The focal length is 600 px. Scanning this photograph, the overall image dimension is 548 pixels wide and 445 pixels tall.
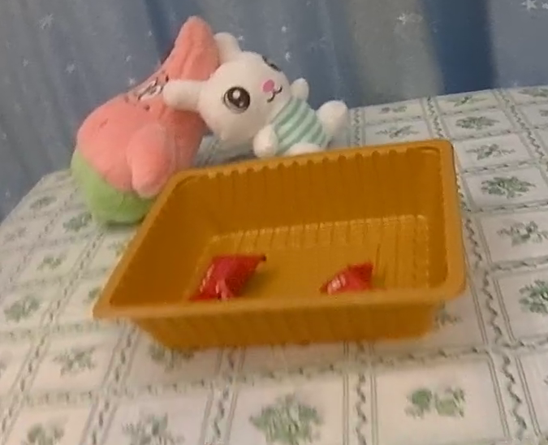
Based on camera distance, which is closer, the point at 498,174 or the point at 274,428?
the point at 274,428

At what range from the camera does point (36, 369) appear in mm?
502

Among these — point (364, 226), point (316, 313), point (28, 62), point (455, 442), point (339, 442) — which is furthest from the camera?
point (28, 62)

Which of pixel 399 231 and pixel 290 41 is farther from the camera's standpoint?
pixel 290 41

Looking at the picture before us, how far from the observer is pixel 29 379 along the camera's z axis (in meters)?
0.494

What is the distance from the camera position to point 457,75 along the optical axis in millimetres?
846

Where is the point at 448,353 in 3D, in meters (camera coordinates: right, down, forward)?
(0.119, 0.089, 0.397)

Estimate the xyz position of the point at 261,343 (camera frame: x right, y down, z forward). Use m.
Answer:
(-0.010, 0.089, 0.445)

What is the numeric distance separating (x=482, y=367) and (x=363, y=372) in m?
0.082

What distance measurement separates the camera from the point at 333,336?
422 millimetres

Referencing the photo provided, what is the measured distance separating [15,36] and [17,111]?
171mm

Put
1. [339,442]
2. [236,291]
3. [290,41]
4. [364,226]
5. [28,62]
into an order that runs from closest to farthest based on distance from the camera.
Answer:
[339,442] < [236,291] < [364,226] < [290,41] < [28,62]

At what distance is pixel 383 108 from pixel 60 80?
0.619 meters

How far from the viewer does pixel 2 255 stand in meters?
0.716

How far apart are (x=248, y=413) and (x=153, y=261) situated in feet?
0.556

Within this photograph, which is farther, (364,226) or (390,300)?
(364,226)

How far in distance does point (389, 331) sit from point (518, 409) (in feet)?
0.352

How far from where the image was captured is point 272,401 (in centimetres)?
40.2

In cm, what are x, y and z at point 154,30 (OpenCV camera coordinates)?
(-21.3, -33.8, 101.6)

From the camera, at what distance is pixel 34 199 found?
85.1cm

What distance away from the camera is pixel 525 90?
0.766 meters

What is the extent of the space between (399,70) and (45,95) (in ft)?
2.244

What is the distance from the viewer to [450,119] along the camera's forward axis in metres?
0.731
